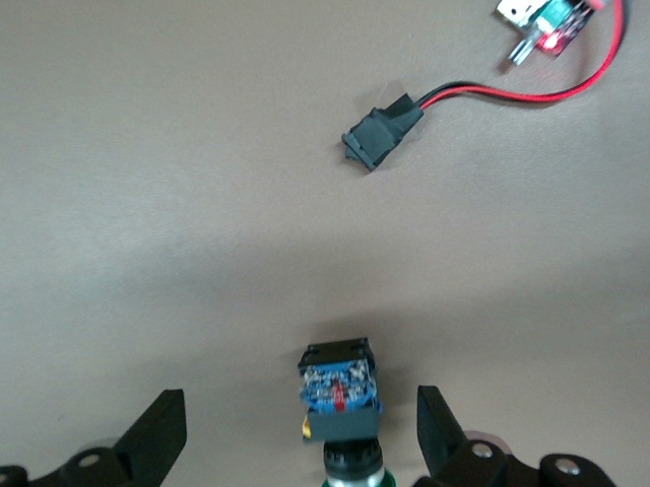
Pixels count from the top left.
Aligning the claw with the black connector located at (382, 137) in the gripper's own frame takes 1.4 in to the right and 4.3 in up.
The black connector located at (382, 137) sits 4.6 in from the gripper's fingertips.
